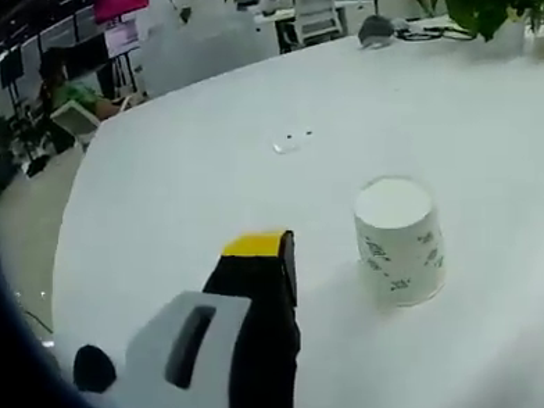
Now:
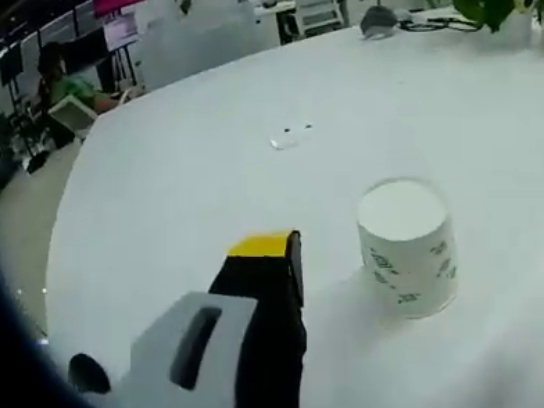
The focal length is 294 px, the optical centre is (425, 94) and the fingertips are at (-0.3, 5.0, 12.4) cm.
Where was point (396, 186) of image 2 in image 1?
[389, 183]
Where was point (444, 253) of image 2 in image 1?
[431, 243]
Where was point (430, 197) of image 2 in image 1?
[420, 192]
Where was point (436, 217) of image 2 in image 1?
[422, 208]
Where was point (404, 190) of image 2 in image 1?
[396, 186]
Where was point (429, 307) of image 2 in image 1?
[419, 294]
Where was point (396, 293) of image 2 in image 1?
[388, 280]
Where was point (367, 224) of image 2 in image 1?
[362, 214]
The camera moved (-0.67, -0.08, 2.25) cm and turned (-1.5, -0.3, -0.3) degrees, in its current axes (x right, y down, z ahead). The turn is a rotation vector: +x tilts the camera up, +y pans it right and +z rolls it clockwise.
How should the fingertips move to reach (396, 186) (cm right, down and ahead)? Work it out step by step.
In image 1: (389, 183)
Lens distortion: small
With the camera's turn undone = (389, 183) rotated by (1.5, 0.3, 0.3) degrees = (390, 174)
Shift in y = 174 - 186 = -12 px
Pixels from centre = 174 - 94 = 80 px
Depth = (focal length * move down - pixels from centre * move ahead) / shift = (294 * (-0.08) - 80 * 2.25) / (-12) = (-23.52 - 180) / (-12) = -203.52 / (-12) = 17.0 cm
Right of the camera ~ -1.8 cm
Down from the camera ~ 5.6 cm
From the fingertips = (right, down, depth) - fingertips = (-1.8, 5.6, 17.0) - (-0.3, 5.0, 12.4) = (-1.5, 0.6, 4.6) cm
Is that point where the fingertips would close? no
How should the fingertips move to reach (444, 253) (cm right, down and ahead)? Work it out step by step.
In image 1: (431, 243)
Lens distortion: too large to triangulate
Estimated depth ~ 15.0 cm
Right of the camera ~ 1.1 cm
Down from the camera ~ 9.1 cm
From the fingertips = (right, down, depth) - fingertips = (1.1, 9.1, 15.0) - (-0.3, 5.0, 12.4) = (1.4, 4.1, 2.6) cm
Is that point where the fingertips would close? no
